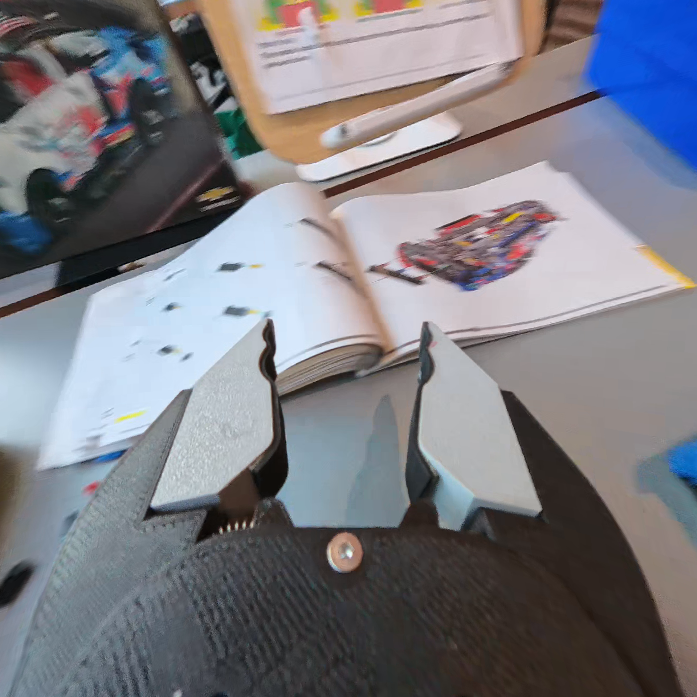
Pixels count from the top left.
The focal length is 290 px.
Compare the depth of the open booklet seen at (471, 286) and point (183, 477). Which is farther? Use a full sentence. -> Of the open booklet seen at (471, 286) and point (183, 477), the more remote from the camera is the open booklet seen at (471, 286).
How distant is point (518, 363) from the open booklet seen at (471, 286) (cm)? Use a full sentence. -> The direct distance between the open booklet seen at (471, 286) and point (518, 363) works out to 7.3 cm.
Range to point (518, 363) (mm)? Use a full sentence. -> From the viewpoint of this photo, point (518, 363) is 218 mm away.
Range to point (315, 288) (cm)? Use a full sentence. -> Measured from the camera, point (315, 288) is 20.9 cm away.
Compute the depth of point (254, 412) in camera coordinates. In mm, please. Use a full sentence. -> The z-distance from the camera to point (254, 412) is 82 mm.
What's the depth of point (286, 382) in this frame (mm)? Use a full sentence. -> The estimated depth of point (286, 382) from the camera is 209 mm.
